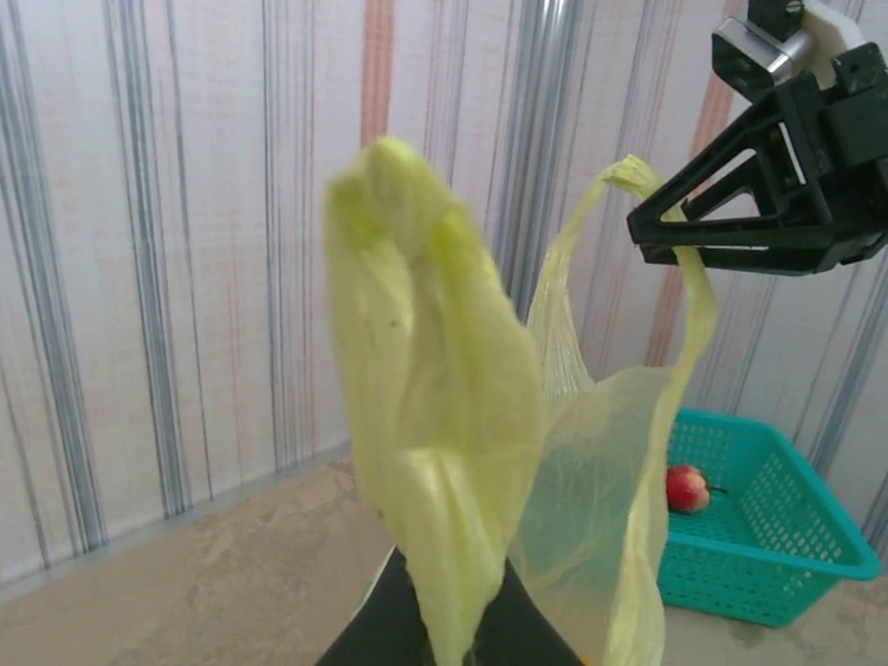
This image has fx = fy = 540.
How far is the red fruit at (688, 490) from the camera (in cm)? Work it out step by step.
True size ~ 5.4 cm
Opposite edges: (688, 465), (688, 512)
Size in the image = 512 - 465 = 47 px
Distance from the camera = focal length * true size / size in the image = 540 * 5.4 / 47 = 62.0 cm
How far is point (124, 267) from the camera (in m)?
0.498
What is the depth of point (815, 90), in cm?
21.0
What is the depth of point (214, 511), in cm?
60.8
